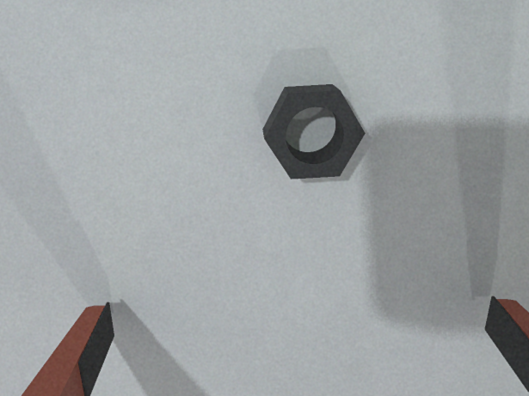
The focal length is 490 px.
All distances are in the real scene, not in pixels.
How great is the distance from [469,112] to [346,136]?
2.8 centimetres

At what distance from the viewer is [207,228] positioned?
0.339ft

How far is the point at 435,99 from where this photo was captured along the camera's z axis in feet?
0.313

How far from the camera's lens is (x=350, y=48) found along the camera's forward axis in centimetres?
9.1

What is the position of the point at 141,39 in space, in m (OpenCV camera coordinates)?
(-0.023, -0.029, 0.089)

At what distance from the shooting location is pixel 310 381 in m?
0.119

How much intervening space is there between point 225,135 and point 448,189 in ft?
0.158

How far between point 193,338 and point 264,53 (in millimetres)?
66

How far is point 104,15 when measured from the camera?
88 mm

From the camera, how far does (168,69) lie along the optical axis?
0.091m

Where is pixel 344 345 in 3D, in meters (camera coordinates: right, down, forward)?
(0.019, 0.035, 0.116)

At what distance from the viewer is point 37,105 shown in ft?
0.304

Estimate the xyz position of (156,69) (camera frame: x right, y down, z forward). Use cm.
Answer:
(-2.0, -2.4, 9.1)

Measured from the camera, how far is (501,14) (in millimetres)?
90

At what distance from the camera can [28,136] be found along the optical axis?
95 mm

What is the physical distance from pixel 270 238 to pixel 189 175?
2.2 centimetres

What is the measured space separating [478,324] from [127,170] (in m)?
0.087
